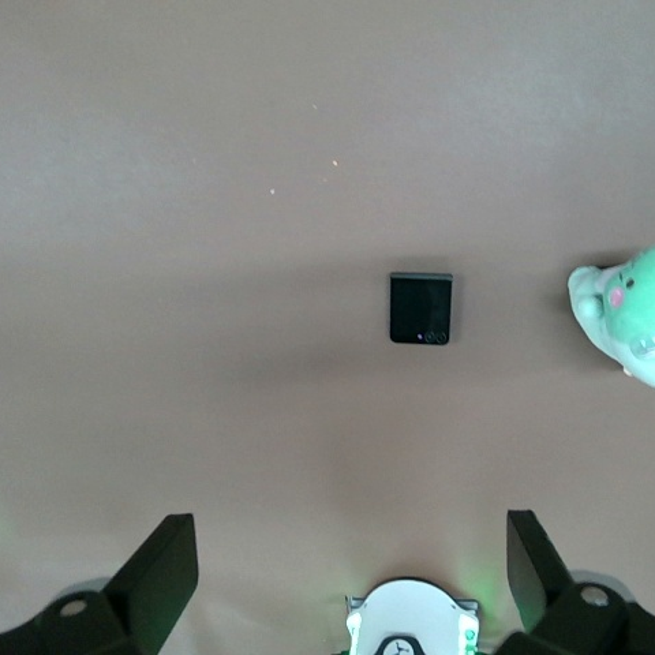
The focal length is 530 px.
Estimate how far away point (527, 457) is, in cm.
66.2
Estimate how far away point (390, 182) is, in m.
0.588
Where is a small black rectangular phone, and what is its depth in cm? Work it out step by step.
Pixel: (418, 294)
Endpoints: (419, 344), (421, 273)
Size in pixels = √((421 − 419)² + (344 − 273)²) = 71 px
True size ≈ 8.5 cm
Distance from the camera = focal length × true size ÷ size in pixels = 530 × 8.5 ÷ 71 = 63.5 cm
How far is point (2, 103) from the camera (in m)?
0.621
